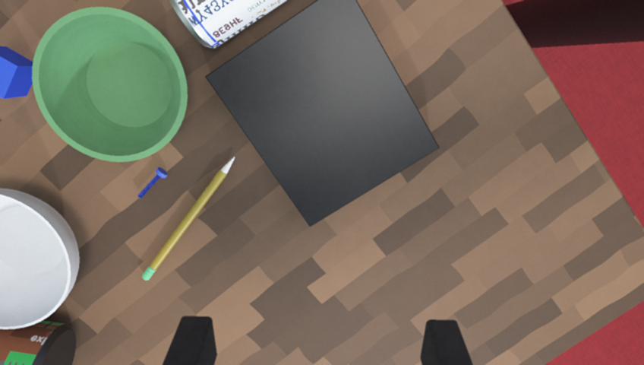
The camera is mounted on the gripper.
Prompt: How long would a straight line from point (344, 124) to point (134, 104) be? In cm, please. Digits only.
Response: 16.4

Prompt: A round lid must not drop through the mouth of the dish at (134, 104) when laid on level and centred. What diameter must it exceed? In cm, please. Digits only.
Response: 9.6

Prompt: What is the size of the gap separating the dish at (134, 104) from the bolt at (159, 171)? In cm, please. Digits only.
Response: 2.6

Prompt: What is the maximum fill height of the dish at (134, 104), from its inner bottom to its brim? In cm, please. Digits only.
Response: 3.2

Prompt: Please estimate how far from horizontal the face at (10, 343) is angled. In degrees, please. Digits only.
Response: 66

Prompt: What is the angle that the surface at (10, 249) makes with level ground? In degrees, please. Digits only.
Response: 0

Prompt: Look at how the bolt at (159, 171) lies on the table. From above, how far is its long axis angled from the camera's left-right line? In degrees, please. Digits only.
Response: 45

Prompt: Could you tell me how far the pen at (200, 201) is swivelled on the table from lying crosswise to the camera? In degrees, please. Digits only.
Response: 52

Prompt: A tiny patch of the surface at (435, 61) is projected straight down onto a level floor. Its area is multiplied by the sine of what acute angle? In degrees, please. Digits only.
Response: 90

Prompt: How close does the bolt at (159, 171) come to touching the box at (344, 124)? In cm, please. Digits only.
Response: 7.7

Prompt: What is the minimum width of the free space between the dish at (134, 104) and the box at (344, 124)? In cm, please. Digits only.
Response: 1.4

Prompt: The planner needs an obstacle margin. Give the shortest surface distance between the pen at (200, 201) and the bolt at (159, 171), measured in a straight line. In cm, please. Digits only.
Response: 3.1

